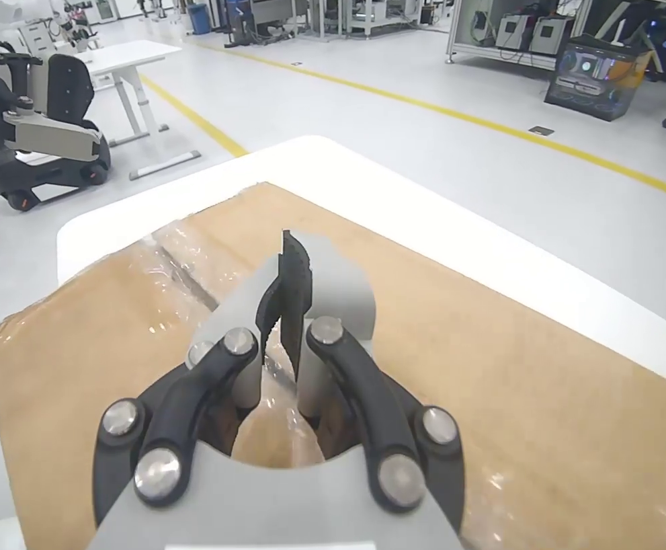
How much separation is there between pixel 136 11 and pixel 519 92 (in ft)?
20.095

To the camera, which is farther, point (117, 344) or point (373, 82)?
point (373, 82)

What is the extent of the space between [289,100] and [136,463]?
297.8 centimetres

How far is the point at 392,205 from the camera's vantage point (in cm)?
53.9

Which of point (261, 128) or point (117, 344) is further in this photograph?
point (261, 128)

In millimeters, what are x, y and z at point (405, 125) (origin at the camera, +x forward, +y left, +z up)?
(2197, -474, 1003)

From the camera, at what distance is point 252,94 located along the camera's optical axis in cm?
277.9

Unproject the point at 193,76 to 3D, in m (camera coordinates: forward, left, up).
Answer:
(3.270, 1.571, 2.207)

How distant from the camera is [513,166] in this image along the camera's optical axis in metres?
1.808

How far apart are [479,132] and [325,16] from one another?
349.3cm

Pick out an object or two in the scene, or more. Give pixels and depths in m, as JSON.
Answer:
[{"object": "box", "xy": [474, 384], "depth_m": 0.151}]

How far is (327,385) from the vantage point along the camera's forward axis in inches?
3.31

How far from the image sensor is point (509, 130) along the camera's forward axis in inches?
82.82

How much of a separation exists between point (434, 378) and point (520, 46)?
3538mm

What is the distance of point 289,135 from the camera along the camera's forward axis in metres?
2.141

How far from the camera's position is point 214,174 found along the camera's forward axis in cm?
63.2

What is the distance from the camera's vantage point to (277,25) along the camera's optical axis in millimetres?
4227
